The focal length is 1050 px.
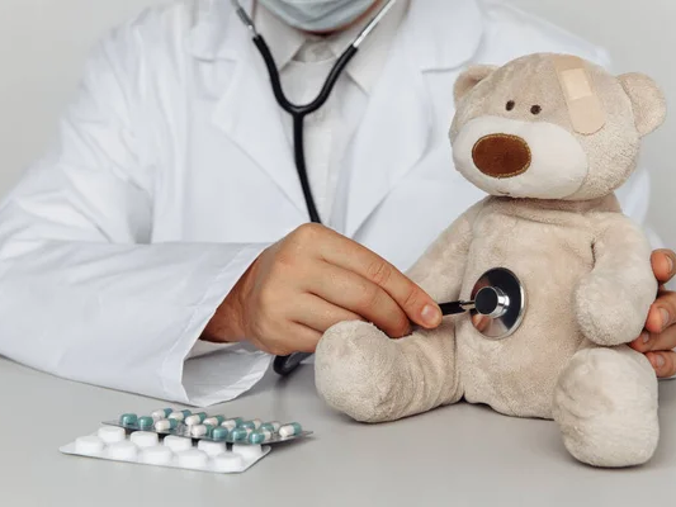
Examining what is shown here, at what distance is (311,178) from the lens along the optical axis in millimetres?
1325

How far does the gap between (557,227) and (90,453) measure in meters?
0.39

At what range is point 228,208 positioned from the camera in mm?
1316

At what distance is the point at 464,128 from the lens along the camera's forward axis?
0.81 meters

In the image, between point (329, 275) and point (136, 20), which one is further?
point (136, 20)

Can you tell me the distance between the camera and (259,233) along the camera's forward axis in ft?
4.26

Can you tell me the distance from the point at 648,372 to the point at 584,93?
0.21 meters

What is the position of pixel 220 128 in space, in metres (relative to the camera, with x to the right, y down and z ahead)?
(-0.15, -0.16, 1.32)

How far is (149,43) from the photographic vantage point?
4.68ft

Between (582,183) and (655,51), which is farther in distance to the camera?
(655,51)

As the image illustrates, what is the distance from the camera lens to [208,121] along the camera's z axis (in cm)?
134

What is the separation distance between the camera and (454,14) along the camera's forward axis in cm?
134

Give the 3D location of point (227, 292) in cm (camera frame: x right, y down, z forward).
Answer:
(-10, 4, 98)

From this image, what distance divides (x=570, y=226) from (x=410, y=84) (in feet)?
1.71

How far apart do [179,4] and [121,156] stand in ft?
0.83

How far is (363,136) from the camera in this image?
1.28m

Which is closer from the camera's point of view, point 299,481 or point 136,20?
point 299,481

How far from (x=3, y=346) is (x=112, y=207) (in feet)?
0.94

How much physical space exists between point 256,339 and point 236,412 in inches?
3.2

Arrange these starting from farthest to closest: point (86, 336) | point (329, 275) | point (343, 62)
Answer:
point (343, 62) → point (86, 336) → point (329, 275)

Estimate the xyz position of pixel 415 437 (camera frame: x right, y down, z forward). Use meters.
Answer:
(0.06, 0.14, 0.81)

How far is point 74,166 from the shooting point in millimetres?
1360

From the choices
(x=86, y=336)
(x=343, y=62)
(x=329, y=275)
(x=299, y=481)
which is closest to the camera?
(x=299, y=481)
